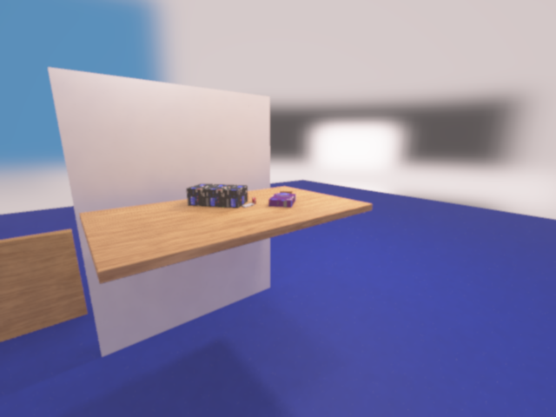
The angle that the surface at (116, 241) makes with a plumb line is 90°.
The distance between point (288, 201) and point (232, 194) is 231 millimetres.
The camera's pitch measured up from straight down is 76°.
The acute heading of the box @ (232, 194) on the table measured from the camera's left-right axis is 11°.
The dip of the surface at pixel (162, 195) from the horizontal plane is 90°.
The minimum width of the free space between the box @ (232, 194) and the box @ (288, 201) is 111 millimetres.
